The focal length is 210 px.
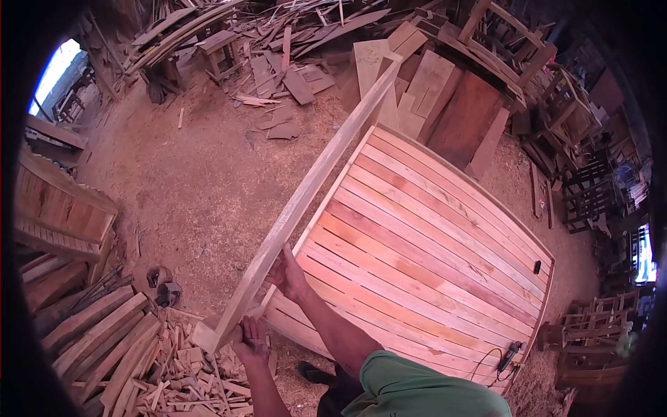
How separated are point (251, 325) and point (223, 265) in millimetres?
803

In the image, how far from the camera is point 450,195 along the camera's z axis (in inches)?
43.32

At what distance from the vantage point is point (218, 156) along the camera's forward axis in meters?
1.360

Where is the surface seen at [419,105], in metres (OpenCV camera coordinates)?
(0.561, -0.759, 1.285)

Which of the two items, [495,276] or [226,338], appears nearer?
[226,338]

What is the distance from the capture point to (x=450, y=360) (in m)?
0.854

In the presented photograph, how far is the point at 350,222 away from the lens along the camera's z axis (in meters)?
1.023

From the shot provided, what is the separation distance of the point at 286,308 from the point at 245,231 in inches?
23.52

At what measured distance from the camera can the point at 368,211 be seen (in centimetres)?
104.5

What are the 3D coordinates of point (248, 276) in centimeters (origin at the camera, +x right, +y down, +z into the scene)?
(-21.1, 14.4, 44.6)

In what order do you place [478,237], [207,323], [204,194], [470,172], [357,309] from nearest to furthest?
[207,323] → [357,309] → [478,237] → [204,194] → [470,172]

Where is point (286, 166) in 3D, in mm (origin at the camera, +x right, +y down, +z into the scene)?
(-365, -322, 1393)

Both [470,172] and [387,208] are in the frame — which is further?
[470,172]

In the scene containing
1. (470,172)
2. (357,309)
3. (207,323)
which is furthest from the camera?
(470,172)

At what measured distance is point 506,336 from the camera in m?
0.885

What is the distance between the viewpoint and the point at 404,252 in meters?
1.014

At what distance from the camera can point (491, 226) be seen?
107.2 cm

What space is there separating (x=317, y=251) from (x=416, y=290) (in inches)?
20.85

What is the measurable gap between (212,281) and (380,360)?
1.187m

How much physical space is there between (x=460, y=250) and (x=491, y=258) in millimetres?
262

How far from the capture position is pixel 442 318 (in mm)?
932

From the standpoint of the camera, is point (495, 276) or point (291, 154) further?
point (291, 154)

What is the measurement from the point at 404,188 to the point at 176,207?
4.989 ft
